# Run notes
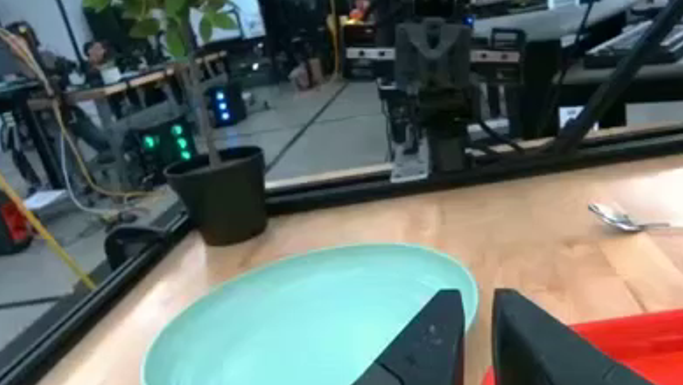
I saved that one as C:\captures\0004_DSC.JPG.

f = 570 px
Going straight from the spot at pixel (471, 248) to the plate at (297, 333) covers 19.2 cm.
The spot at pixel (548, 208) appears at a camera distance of 60.6 cm.
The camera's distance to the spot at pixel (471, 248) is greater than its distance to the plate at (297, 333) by 7.9 cm.
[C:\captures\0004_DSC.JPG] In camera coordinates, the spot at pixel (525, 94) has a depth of 103.0 cm.
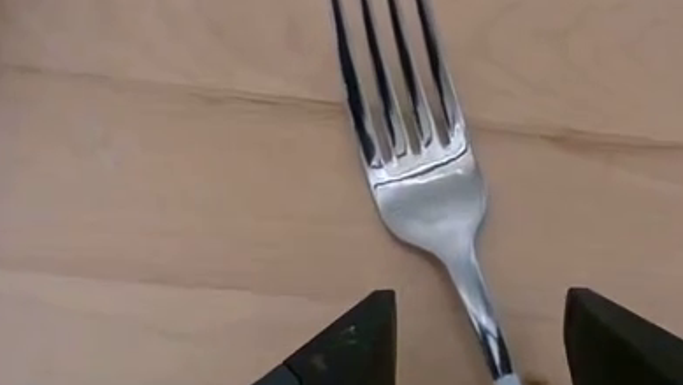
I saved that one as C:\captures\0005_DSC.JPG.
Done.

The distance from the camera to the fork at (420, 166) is 13.7 cm.
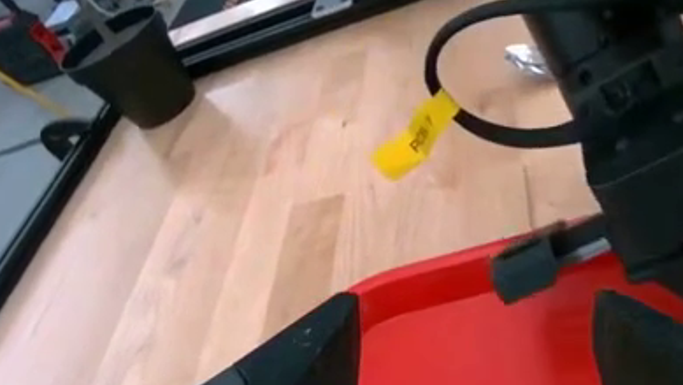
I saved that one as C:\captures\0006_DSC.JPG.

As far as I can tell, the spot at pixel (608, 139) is 22.0 cm from the camera.
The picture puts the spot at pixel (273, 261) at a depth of 43.6 cm.
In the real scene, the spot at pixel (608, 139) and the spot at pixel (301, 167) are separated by 31.9 cm, point to point.
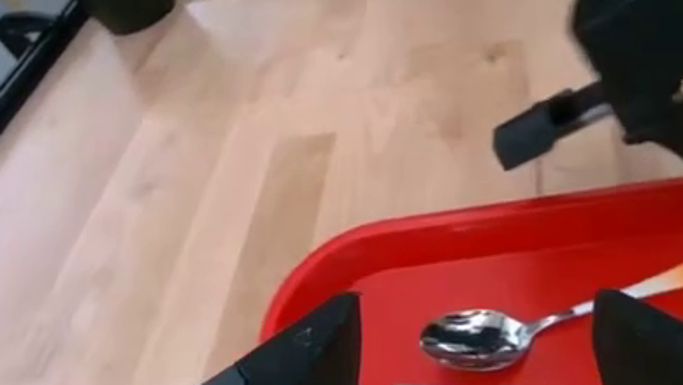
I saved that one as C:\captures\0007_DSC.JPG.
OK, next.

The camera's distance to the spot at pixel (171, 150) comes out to 47.8 cm.
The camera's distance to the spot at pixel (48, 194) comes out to 49.2 cm.
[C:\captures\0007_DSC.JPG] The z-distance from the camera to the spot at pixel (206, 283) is 36.8 cm.
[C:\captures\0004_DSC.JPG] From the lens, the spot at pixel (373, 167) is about 84.7 cm away.
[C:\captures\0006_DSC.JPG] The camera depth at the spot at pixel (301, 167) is 50.6 cm.
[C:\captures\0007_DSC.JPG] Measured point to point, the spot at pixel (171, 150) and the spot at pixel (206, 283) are 15.0 cm apart.
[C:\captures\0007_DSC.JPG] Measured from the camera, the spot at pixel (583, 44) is 17.5 cm away.
